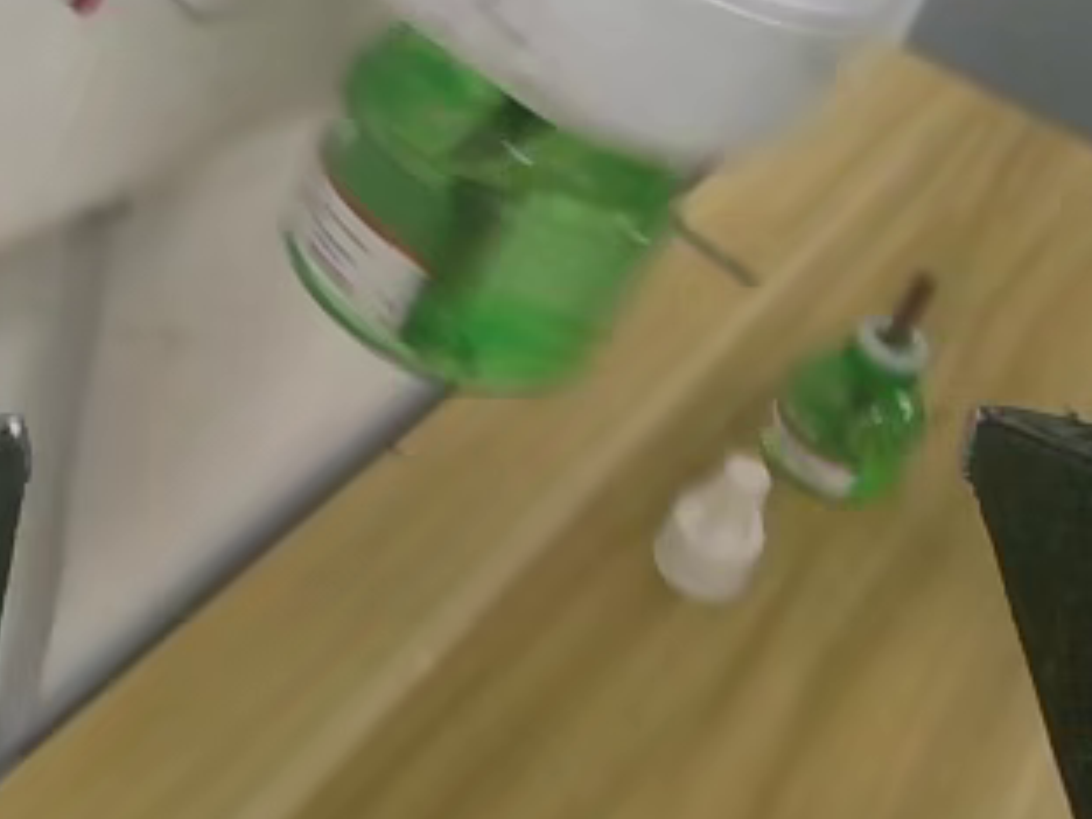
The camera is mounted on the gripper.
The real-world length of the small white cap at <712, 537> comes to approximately 0.04 meters.
